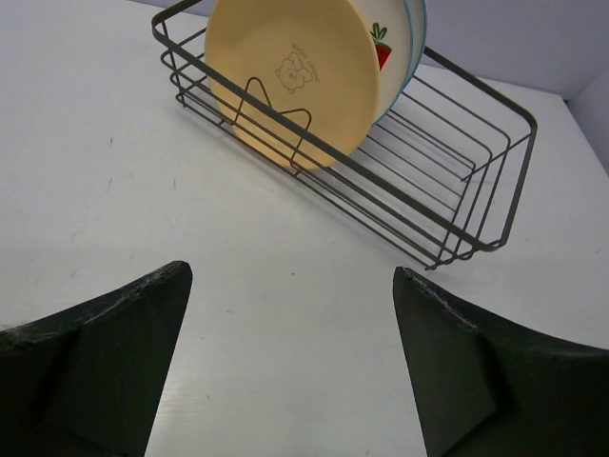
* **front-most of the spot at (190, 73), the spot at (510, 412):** the spot at (510, 412)
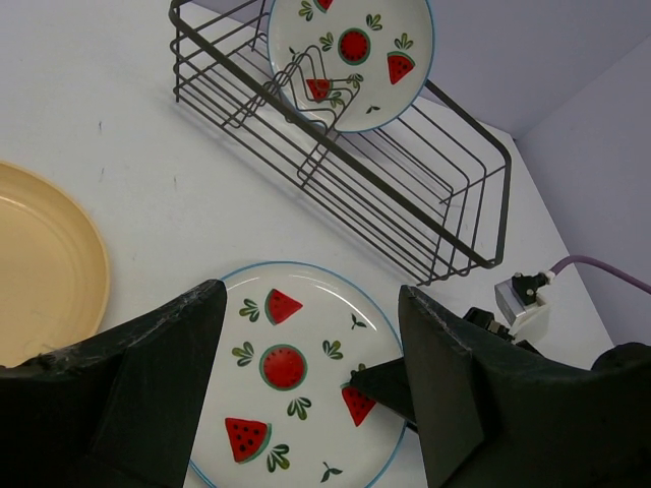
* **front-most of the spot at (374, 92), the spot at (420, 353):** the spot at (420, 353)
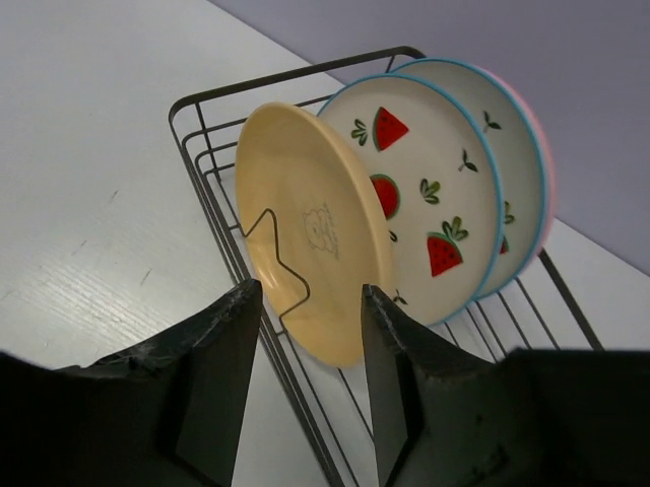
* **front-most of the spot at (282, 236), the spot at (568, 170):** the spot at (282, 236)
